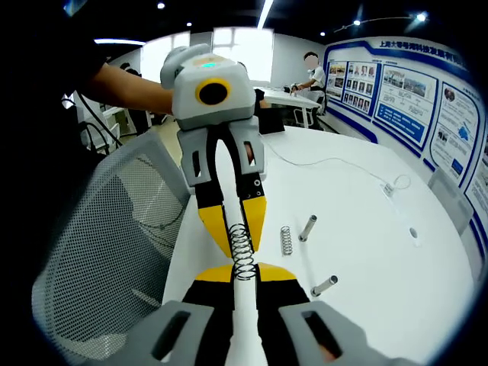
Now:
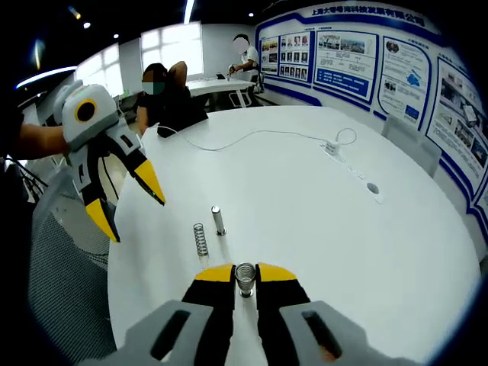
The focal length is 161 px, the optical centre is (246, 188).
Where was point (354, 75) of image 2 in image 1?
[412, 118]
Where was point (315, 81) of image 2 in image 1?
[375, 115]
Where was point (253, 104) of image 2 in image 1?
[315, 126]
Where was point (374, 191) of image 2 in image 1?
[413, 235]
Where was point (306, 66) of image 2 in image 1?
[370, 99]
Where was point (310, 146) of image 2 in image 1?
[372, 183]
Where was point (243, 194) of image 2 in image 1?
[322, 211]
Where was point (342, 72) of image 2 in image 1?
[402, 112]
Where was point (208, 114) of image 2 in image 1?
[285, 127]
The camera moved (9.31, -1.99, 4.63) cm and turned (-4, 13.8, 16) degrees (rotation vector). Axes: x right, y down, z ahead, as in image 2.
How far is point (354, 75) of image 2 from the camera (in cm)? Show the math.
Same point in image 1: (412, 118)
Lens distortion: too large to triangulate
Estimated depth ≈ 140.3 cm
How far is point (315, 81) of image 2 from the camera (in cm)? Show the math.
Same point in image 1: (375, 115)
Lens distortion: too large to triangulate
Estimated depth ≈ 213.3 cm
